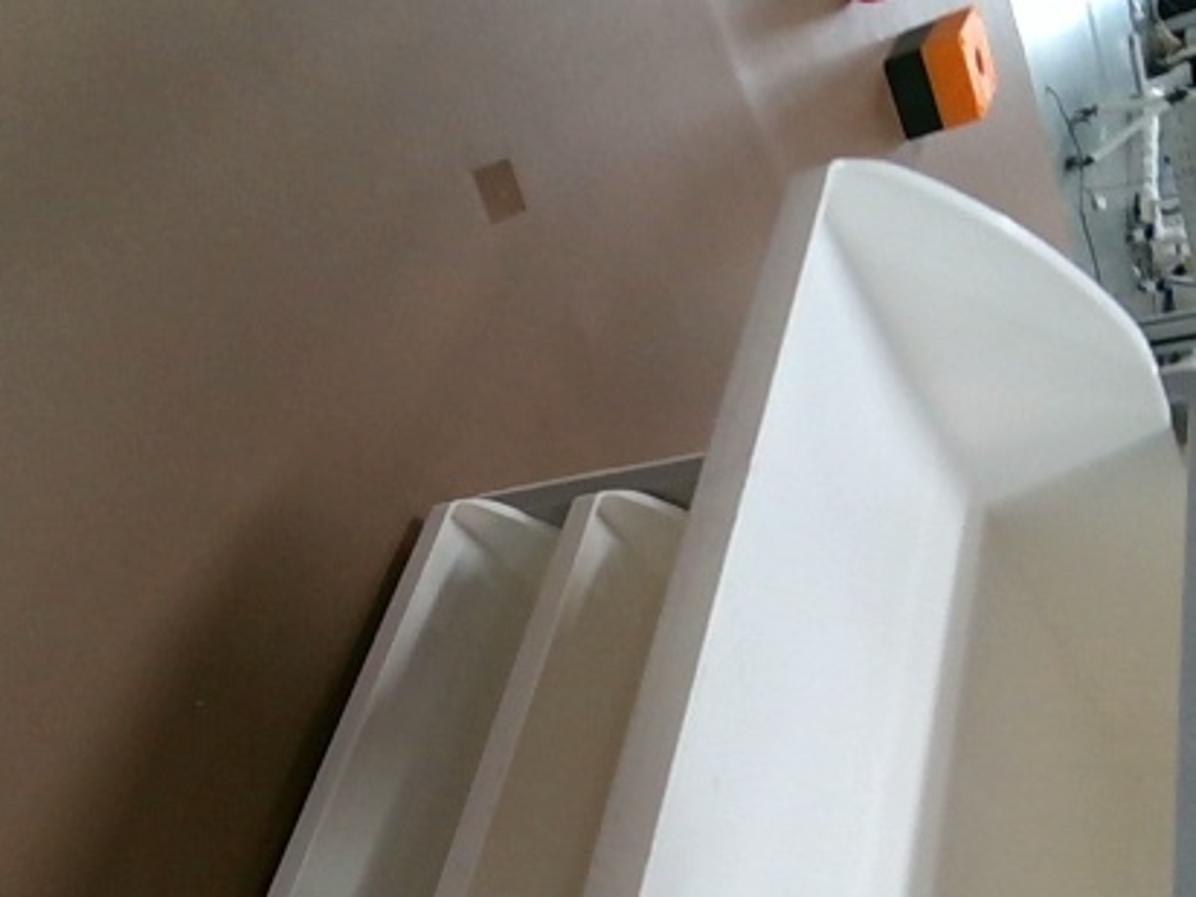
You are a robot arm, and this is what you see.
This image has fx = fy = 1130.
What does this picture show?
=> A tilted view of white, open-topped drawers pulled out over a brown surface, with a small orange and black object near the top right and some equipment in the background.
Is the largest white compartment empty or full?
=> The part of it that can be seen is empty.
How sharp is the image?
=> Slightly blurry and grainy
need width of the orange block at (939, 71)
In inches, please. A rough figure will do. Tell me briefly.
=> Measured across, the orange block at (939, 71) comes to 4 in.
